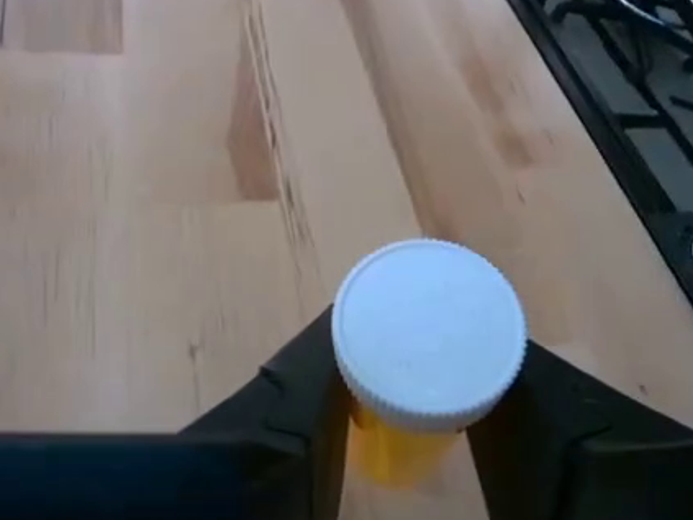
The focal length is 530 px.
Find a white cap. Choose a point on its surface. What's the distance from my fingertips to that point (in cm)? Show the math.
Where the fingertips would meet: at (413, 331), depth: about 11.0 cm
White cap: at (428, 315), depth: about 7.3 cm
Forward = object depth - fingertip depth = 7.3 - 11.0 = -3.7 cm
Right of the fingertips: about -0.1 cm
Down from the fingertips: about -0.9 cm
Straight-line distance = sqrt(forward^2 + right^2 + down^2) = sqrt((-3.7)^2 + (-0.1)^2 + (-0.9)^2) = 3.8 cm
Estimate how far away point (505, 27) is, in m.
0.26
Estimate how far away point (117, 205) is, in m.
0.15
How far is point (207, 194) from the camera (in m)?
0.16
